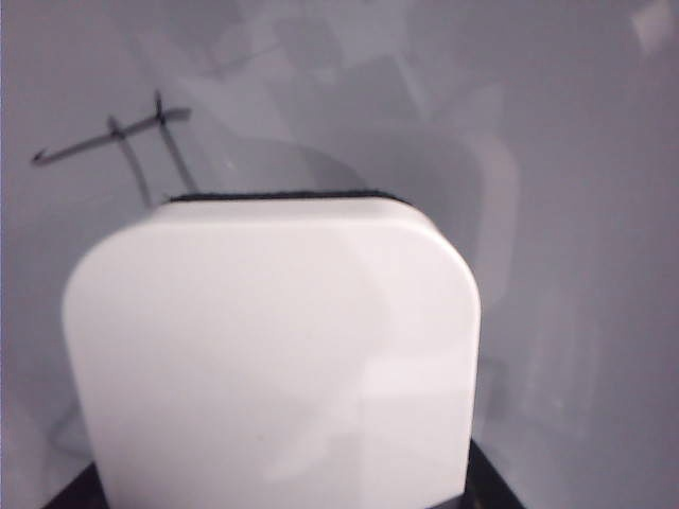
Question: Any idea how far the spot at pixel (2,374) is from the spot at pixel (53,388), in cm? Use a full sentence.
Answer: distance from the spot at pixel (2,374) to the spot at pixel (53,388) is roughly 2.8 cm

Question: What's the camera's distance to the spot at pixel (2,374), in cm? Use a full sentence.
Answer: In this image, the depth of the spot at pixel (2,374) is roughly 26.0 cm.

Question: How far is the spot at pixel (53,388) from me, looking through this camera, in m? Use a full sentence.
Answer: The spot at pixel (53,388) is at a depth of 0.260 m.

